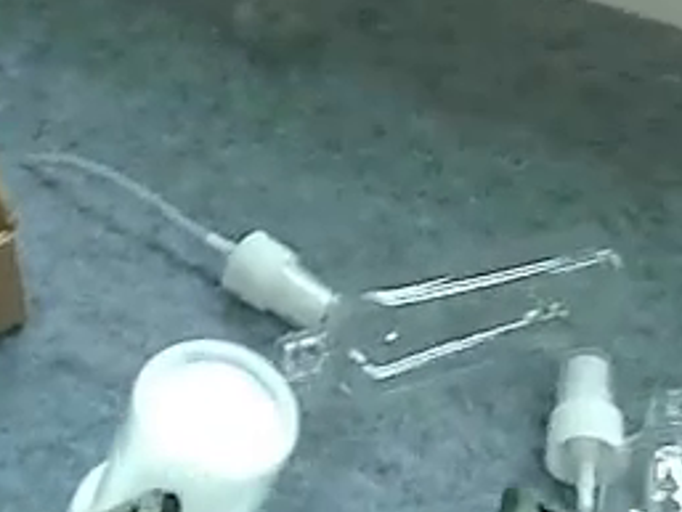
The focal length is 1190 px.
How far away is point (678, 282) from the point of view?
426 millimetres

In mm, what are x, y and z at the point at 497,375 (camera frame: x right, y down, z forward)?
(51, 39, 395)

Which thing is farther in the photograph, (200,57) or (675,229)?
(200,57)

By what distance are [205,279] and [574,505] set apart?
0.15 metres

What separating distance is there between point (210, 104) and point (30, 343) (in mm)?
135

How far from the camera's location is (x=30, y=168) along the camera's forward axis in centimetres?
45.3

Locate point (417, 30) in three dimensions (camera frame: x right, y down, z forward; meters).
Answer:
(0.033, -0.097, 0.519)

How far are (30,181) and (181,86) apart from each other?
0.08 meters

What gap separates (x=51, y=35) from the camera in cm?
50.9

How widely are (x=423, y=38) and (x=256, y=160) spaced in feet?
0.34

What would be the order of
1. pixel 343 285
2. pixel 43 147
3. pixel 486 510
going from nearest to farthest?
pixel 486 510 → pixel 343 285 → pixel 43 147

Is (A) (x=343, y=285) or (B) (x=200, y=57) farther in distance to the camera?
(B) (x=200, y=57)

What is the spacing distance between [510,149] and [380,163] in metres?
0.05

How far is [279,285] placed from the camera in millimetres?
397

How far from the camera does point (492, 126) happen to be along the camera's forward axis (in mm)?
480

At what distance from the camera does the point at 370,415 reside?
0.38m

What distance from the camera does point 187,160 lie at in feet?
1.51

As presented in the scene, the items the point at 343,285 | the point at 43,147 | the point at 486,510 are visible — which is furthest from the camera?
the point at 43,147

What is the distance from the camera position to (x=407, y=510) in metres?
0.36

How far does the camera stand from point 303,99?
486 mm

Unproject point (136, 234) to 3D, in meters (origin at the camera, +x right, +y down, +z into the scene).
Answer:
(-0.074, -0.008, 0.432)

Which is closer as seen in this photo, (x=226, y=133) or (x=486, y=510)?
(x=486, y=510)

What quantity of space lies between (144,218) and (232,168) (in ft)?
0.14
